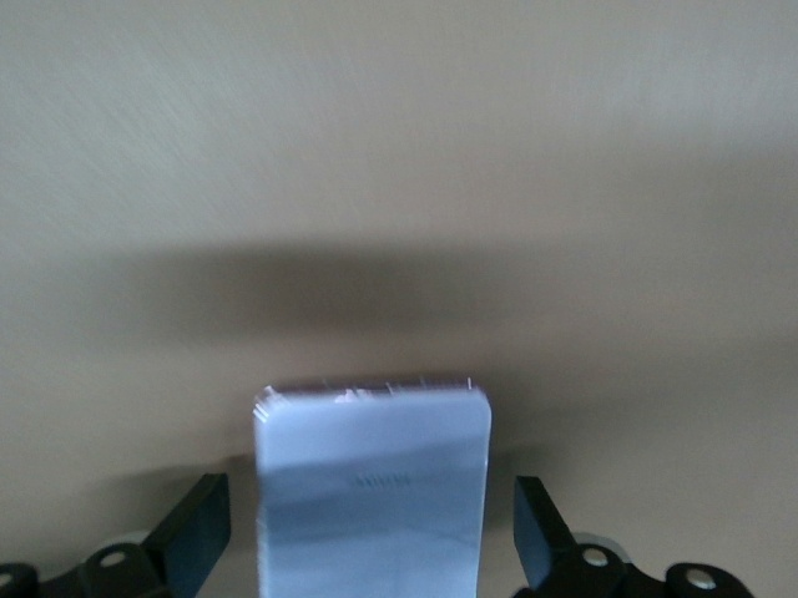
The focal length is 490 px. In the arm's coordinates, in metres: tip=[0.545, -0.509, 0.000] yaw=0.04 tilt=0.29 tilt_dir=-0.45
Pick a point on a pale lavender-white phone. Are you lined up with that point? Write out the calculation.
Pale lavender-white phone: at (370, 486)
Spot straight below the gripper: (372, 486)
Gap right in the image ≈ -0.003 m
Gap up in the image ≈ 0.007 m
Image right, in the arm's axes = (cos(yaw), sin(yaw)) = (cos(0.04), sin(0.04)) = (0.999, 0.040)
Image up, in the arm's axes = (-sin(yaw), cos(yaw)) = (-0.040, 0.999)
Move = gap right · image right + gap up · image up = -0.003 · (0.999, 0.040) + 0.007 · (-0.040, 0.999) = (-0.003, 0.007) m
New position = tip + move = (0.545, -0.509) + (-0.003, 0.007) = (0.542, -0.502) m
Distance to move = √((-0.003)² + 0.007²) = 0.008 m
Lined up (within 0.02 m)? 0.008 < 0.02, so yes
